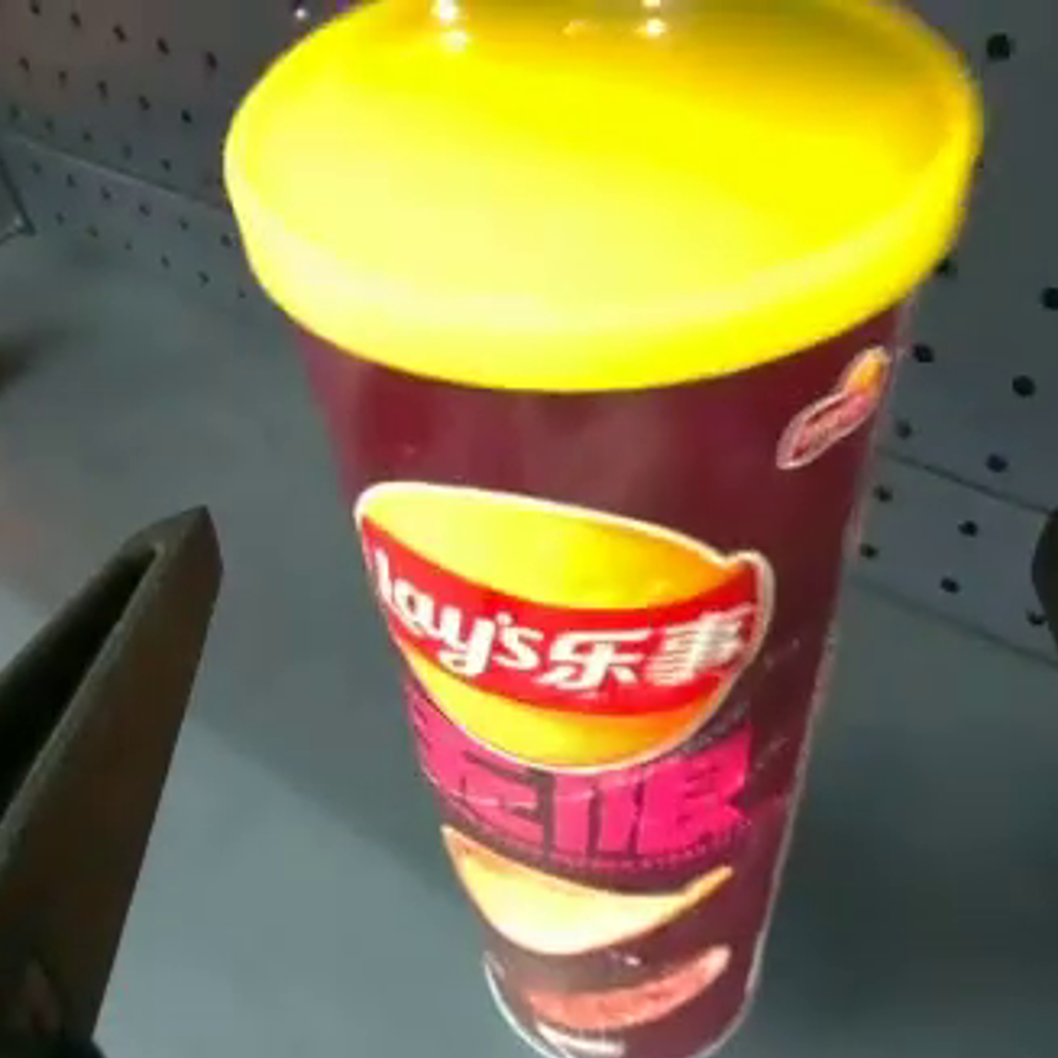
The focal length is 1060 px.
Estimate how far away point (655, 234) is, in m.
0.08
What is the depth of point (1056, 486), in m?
0.26
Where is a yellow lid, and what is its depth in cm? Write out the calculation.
Pixel: (584, 195)
Opposite edges: (231, 195), (962, 195)
Size in pixels = 962 − 231 = 731 px
Physical size ≈ 5.7 cm
Distance from the camera = focal length × physical size ÷ size in pixels = 1060 × 5.7 ÷ 731 = 8.3 cm
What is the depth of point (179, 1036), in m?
0.24
